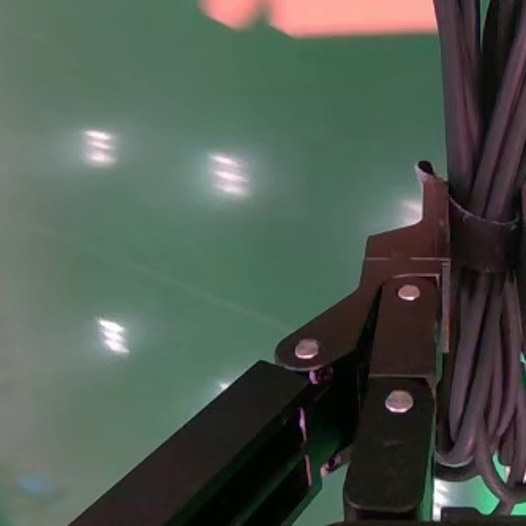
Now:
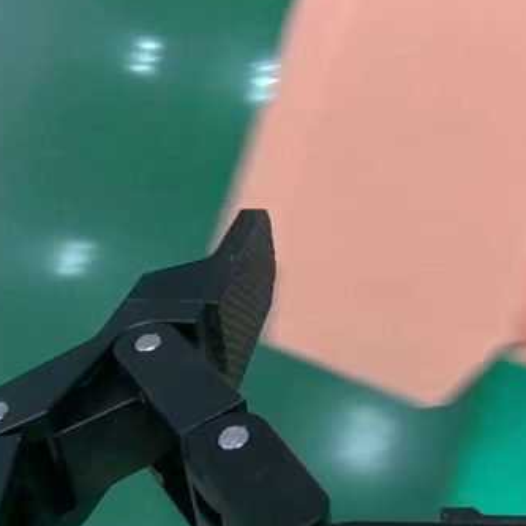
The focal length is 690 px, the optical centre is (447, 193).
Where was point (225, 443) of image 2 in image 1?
on the gripper
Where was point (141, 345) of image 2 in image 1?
on the gripper
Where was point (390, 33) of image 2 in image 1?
out of view
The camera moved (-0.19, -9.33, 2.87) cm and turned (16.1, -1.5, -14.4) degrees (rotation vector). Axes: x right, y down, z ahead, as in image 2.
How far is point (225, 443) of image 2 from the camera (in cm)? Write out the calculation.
In image 1: it moves with the camera, so can't triangulate
Depth ≈ 8.6 cm
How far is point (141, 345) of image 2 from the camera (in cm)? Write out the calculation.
In image 1: it moves with the camera, so can't triangulate
Depth ≈ 10.5 cm
